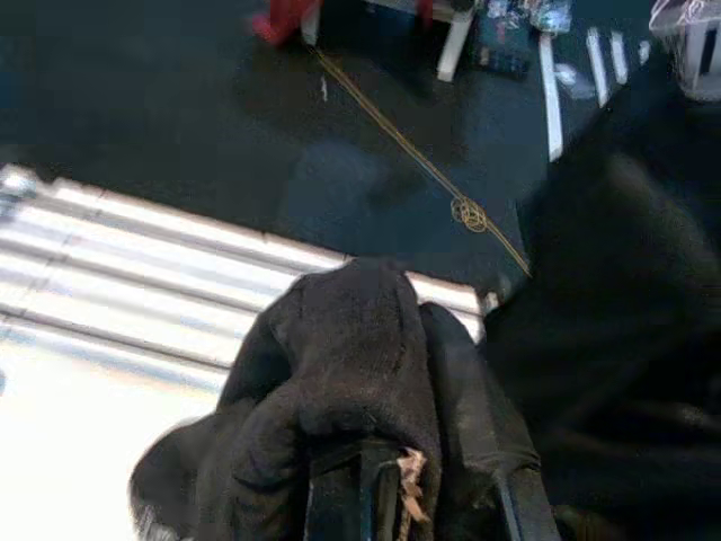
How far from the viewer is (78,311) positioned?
31.60 inches

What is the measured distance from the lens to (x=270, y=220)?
98.0cm

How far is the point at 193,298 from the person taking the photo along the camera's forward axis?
850 millimetres

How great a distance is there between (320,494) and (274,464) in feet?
0.037

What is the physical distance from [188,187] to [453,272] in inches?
23.44

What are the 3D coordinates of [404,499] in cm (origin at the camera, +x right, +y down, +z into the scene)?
(0.6, 3.1, 6.1)

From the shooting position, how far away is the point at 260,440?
7.3 cm

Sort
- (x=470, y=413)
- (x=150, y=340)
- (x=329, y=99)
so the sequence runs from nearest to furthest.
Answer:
(x=470, y=413), (x=150, y=340), (x=329, y=99)

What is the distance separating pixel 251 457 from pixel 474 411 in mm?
37

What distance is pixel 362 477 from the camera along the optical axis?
0.061 metres

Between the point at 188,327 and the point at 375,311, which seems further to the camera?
the point at 188,327

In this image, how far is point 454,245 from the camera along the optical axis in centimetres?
102.2

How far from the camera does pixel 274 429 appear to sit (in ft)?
0.235

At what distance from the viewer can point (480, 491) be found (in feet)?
0.205

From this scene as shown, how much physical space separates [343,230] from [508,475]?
0.943m

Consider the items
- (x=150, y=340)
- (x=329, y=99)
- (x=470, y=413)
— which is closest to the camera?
(x=470, y=413)

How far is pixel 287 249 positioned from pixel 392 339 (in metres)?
0.890

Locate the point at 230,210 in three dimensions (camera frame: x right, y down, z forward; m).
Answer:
(-0.274, -0.118, 0.977)

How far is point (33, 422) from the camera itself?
69.7cm

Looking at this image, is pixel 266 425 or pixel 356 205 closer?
pixel 266 425

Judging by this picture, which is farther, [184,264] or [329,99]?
[329,99]

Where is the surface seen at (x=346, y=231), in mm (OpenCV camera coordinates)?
(-29, -74, 997)

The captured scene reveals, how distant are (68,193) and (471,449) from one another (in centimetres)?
108.1
